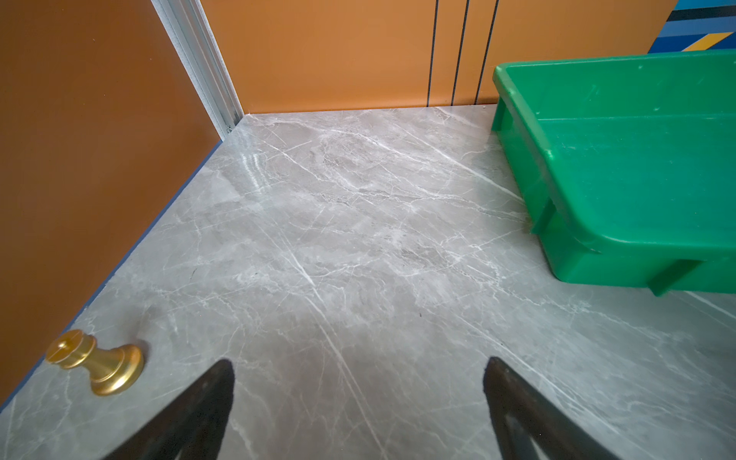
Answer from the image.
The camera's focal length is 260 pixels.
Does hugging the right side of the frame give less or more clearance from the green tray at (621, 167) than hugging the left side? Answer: less
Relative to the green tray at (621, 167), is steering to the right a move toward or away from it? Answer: toward
